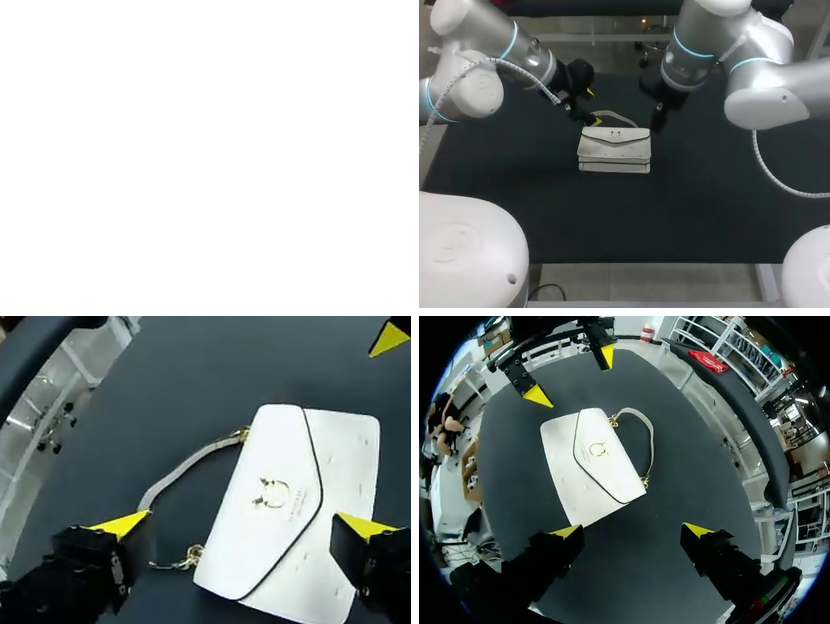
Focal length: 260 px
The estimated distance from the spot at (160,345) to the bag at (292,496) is 15.5in.
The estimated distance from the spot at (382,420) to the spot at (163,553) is 12.3in.
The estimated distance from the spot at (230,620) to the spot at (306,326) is 17.9in.
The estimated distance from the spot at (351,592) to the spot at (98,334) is 107.0in.
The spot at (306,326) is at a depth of 14.8in.
